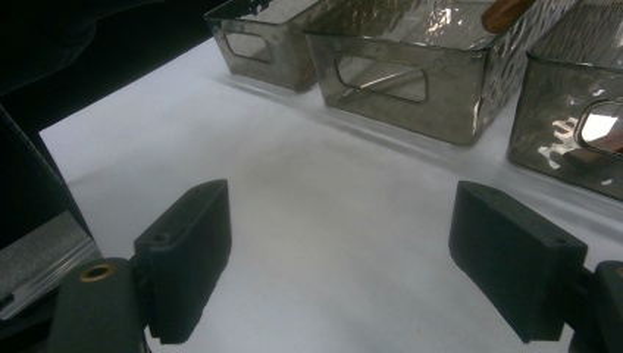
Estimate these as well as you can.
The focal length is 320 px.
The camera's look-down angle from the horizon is 44 degrees.
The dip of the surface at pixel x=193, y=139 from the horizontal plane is 0 degrees.
